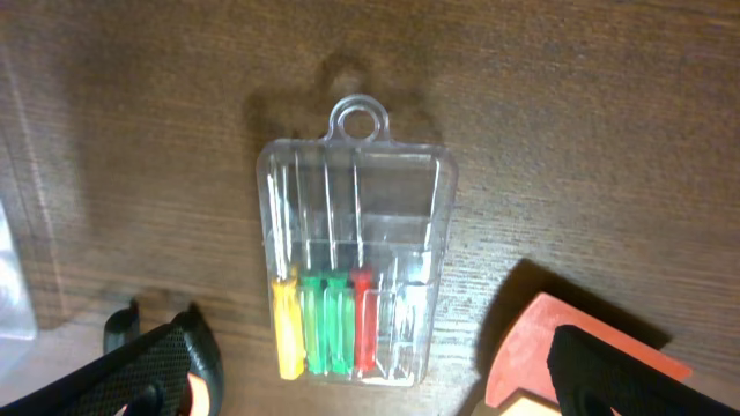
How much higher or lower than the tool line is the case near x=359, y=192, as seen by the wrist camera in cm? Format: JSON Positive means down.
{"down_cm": -1.2}

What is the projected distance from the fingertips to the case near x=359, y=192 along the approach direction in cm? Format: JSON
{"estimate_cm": 7.2}

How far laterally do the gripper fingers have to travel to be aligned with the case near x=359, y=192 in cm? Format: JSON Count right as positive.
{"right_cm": -0.4}

